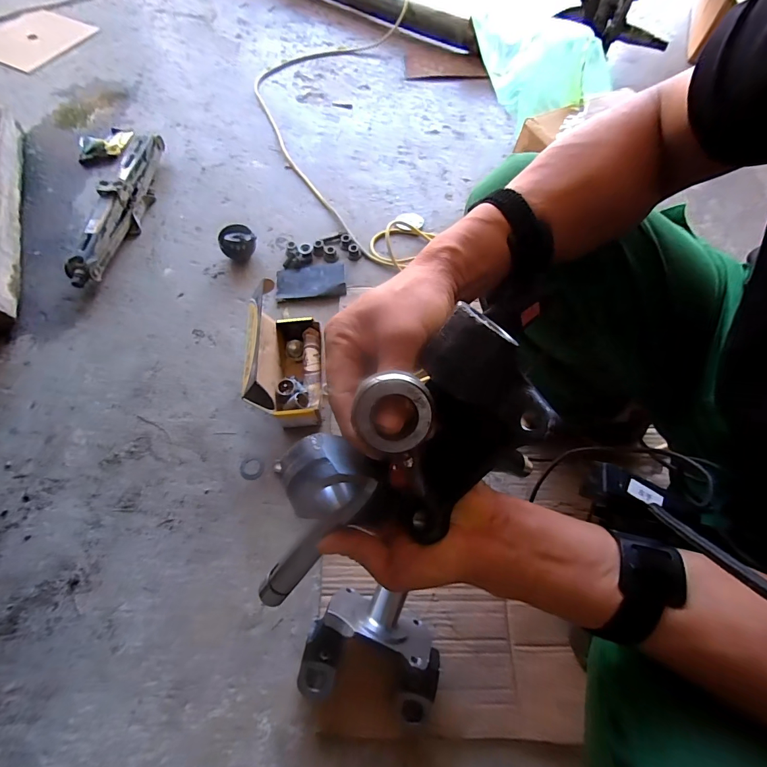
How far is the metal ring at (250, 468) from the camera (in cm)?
63.2
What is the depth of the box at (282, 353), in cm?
62.7
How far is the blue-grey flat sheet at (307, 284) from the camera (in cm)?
78.8
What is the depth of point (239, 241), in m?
0.791
